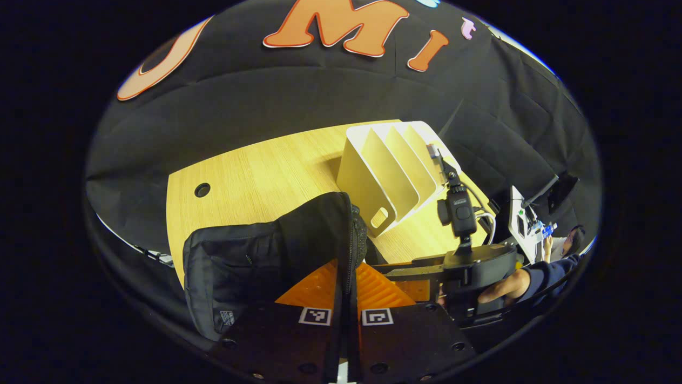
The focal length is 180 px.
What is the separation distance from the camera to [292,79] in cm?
36.8

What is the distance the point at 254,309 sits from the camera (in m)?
0.059

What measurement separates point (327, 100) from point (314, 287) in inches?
24.04

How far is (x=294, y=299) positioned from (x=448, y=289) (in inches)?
5.29

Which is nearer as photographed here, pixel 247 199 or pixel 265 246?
pixel 265 246

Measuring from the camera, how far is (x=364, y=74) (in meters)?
0.459

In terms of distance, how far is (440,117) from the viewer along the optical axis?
0.951 metres

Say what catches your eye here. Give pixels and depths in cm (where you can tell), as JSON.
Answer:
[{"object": "table", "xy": [256, 169], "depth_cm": 49.4}, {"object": "cream bookshelf", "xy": [386, 172], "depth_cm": 40.9}, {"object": "stand", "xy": [524, 223]}, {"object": "black schoolbag", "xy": [251, 261], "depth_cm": 29.3}]

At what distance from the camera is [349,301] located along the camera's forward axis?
80mm

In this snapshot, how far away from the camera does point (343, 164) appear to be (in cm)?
44.7

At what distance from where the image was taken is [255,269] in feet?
0.937

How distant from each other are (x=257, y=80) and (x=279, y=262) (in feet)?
1.606

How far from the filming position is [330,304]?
7.4 centimetres

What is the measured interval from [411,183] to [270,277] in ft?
1.220

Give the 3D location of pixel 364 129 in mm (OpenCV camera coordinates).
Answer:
(58, -176, 400)

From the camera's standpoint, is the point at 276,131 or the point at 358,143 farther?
the point at 276,131

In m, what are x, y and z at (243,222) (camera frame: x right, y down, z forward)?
(-0.247, 0.085, 0.380)

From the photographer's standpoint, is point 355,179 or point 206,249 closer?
point 206,249
